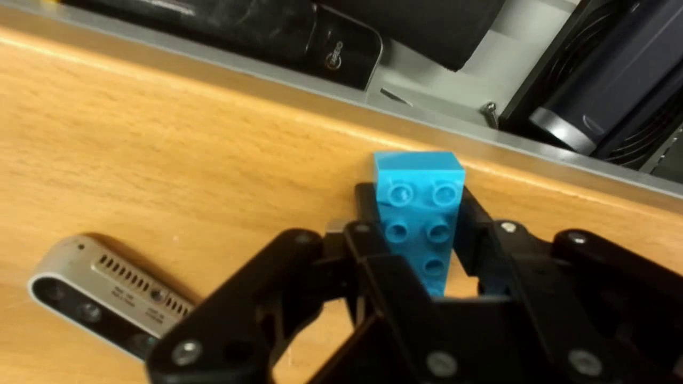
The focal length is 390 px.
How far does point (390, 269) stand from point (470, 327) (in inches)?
0.88

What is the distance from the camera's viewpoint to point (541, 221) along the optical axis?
6.89 inches

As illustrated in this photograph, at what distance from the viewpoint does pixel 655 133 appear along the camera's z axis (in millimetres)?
291

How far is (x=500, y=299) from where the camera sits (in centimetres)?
9.6

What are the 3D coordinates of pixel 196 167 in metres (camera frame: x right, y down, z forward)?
(-0.062, -0.011, 0.164)

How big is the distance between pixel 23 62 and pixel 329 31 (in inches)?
7.24

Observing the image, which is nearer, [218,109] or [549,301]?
[549,301]

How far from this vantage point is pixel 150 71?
149 millimetres

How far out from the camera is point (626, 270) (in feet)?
0.341

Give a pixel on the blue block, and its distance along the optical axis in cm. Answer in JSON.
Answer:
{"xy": [422, 211], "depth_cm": 14.7}

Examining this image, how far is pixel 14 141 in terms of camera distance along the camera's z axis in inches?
6.24

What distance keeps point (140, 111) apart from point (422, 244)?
4.79 inches

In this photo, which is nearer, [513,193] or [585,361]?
[585,361]

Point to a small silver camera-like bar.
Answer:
(107,293)

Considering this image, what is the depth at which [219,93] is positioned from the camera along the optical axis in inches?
5.93

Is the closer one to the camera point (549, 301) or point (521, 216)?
point (549, 301)

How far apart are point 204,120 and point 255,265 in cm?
7.6

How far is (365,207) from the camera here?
143mm

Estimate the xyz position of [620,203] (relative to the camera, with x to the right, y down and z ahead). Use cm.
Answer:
(12.2, 0.4, 17.2)
